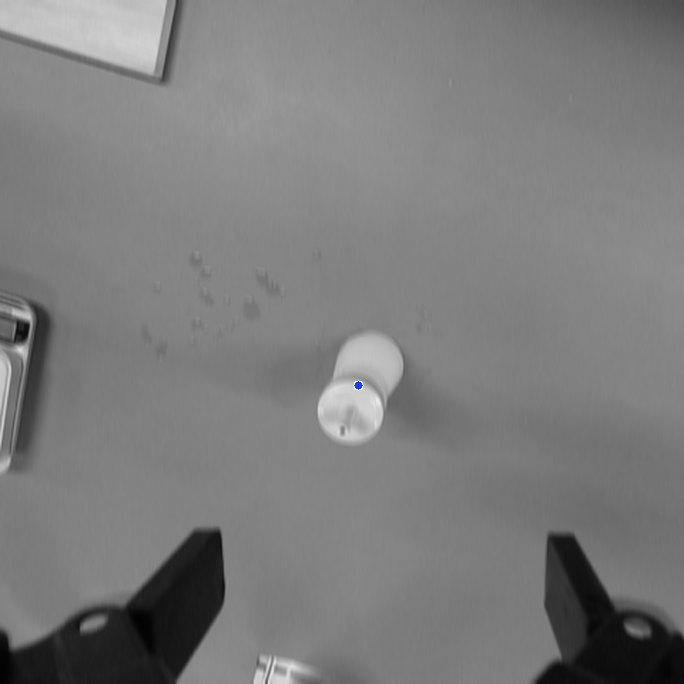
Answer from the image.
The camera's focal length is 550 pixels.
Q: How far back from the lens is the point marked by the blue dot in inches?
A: ~17.2 inches
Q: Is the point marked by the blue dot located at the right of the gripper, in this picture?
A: No
